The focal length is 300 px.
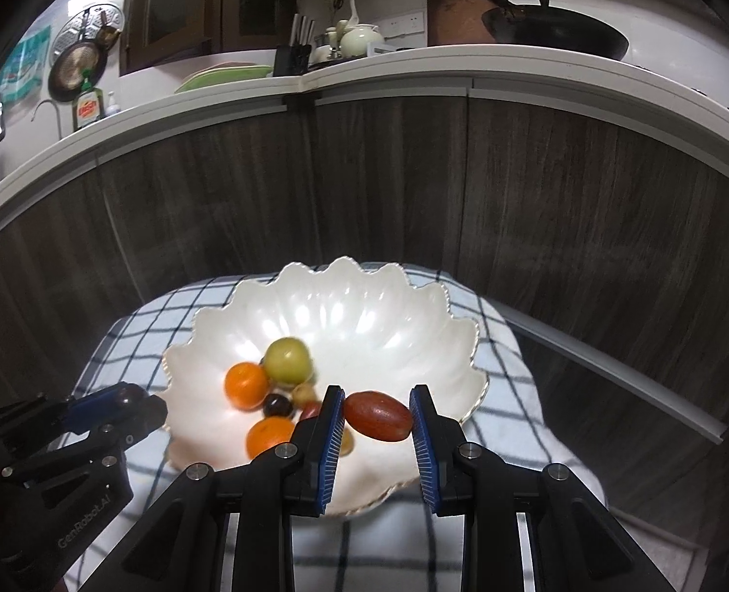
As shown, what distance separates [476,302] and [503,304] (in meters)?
0.100

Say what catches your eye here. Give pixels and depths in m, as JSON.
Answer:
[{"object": "oblong reddish-brown fruit", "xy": [378, 414], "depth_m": 0.103}, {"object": "bowl", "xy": [372, 293], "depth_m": 0.337}]

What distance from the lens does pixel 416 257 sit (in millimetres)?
542

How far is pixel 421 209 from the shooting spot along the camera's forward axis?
1.588 ft

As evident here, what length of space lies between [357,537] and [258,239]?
1.962 ft

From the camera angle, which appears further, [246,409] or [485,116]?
[485,116]

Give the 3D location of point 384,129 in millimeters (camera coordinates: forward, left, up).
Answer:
(455, -32, 284)

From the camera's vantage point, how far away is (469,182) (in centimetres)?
39.7

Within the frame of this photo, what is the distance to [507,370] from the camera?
27.6 centimetres

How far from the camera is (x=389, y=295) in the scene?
327 mm

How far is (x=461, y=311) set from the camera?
1.182ft

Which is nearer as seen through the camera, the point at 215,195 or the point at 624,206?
the point at 624,206

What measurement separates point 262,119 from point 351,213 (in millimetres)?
284

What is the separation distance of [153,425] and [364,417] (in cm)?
11.5

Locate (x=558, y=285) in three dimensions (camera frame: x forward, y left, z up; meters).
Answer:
(0.360, -0.272, 0.018)

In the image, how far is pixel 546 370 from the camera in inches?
16.48

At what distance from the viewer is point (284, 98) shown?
0.526m

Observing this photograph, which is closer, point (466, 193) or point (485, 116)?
point (485, 116)
